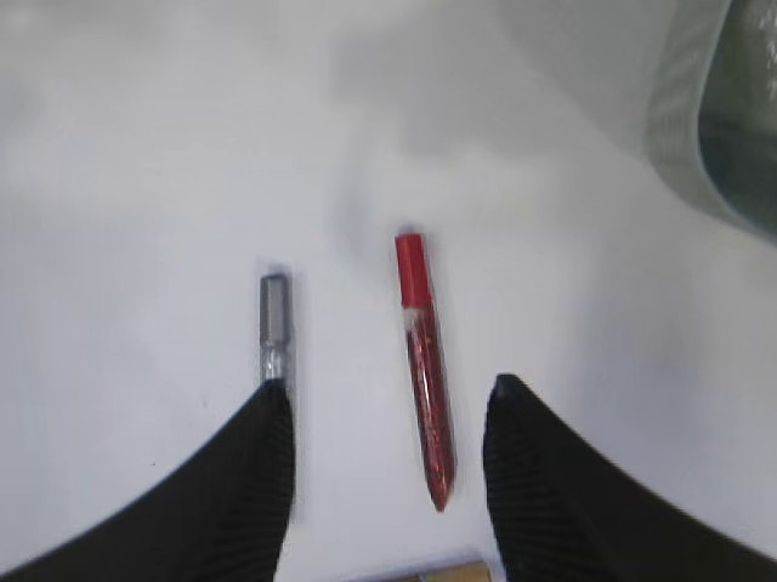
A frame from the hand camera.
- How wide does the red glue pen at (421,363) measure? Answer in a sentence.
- Edge to edge, the red glue pen at (421,363) spans 1.6 cm.
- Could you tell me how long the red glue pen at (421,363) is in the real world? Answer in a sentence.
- The longest visible dimension of the red glue pen at (421,363) is 12.3 cm.
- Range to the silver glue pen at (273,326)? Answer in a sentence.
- The photo places the silver glue pen at (273,326) at a depth of 26.8 cm.
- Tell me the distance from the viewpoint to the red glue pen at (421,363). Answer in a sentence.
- From the viewpoint of this photo, the red glue pen at (421,363) is 26.0 cm away.
